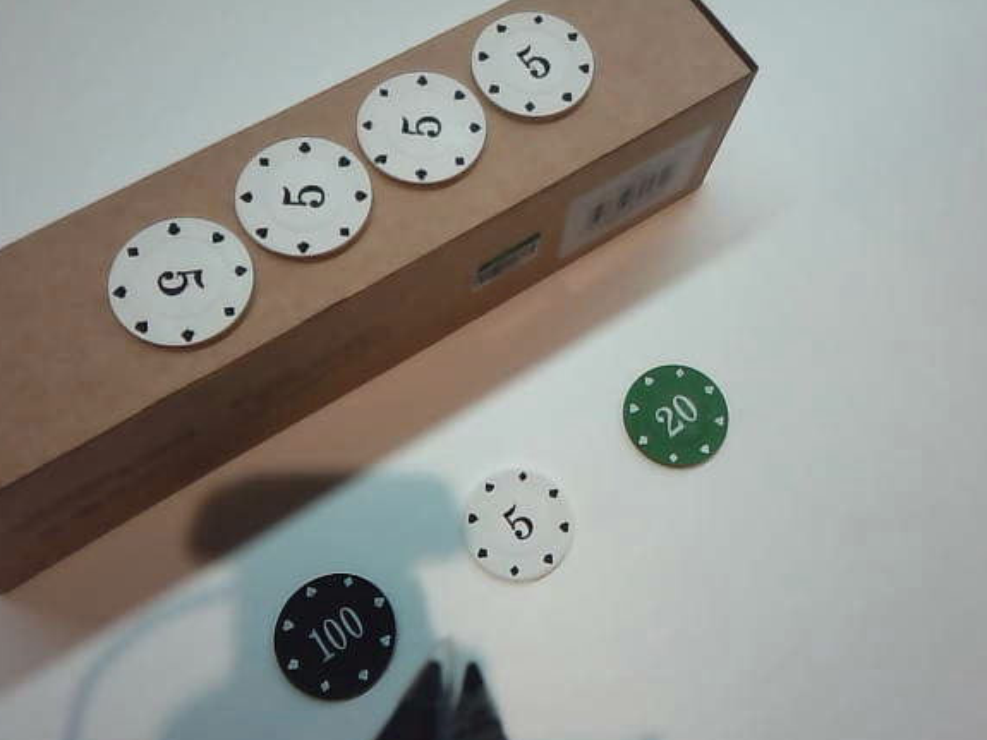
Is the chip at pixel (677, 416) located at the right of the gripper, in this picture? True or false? true
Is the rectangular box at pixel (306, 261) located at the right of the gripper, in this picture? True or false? false
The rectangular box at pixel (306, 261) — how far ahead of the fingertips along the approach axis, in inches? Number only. 5.8
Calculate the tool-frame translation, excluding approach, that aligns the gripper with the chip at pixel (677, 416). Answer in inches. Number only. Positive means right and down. (2.5, 2.8)
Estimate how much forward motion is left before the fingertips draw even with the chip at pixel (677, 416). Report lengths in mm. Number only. 181
